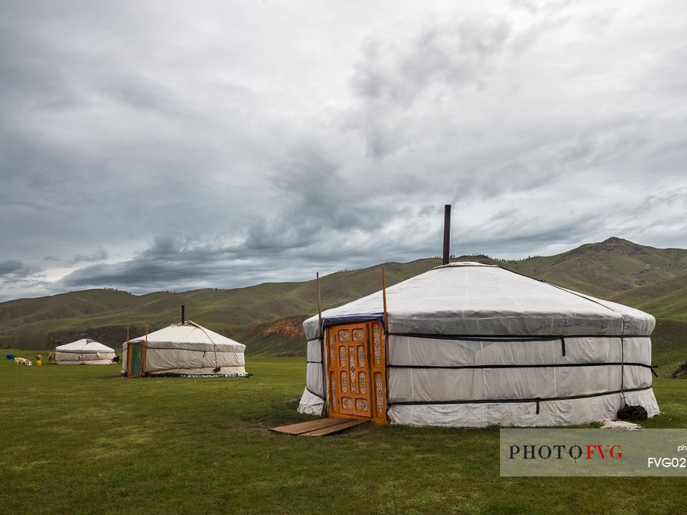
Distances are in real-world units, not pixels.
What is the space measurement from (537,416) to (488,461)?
1.89 m

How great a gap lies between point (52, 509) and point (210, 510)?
1.11m

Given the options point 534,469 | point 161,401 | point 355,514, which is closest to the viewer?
point 355,514

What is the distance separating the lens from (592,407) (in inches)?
260

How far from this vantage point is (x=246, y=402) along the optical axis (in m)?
9.37

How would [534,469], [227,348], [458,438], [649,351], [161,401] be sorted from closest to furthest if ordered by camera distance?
[534,469] < [458,438] < [649,351] < [161,401] < [227,348]

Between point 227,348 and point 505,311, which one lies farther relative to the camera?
point 227,348

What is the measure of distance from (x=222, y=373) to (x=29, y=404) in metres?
8.64

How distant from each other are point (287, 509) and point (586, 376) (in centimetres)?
456

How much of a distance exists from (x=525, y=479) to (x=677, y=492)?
40.7 inches

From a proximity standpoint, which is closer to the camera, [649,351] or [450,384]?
[450,384]

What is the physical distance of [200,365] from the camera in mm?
17441

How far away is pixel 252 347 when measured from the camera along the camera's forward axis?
48649mm

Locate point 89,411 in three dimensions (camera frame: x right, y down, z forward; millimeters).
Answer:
(-4098, 2495, 8396)

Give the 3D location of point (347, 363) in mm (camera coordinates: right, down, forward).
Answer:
(52, 1470, 7270)

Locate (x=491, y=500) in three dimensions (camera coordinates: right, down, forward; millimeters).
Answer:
(1022, 1689, 3654)

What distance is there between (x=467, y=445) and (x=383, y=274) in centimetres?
199

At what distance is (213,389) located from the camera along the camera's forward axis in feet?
39.7

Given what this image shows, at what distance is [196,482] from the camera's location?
423cm

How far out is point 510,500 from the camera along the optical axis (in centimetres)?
365

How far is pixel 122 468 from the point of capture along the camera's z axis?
4.71m

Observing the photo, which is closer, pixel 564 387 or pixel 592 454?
pixel 592 454

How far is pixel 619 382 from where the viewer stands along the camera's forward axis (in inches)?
275
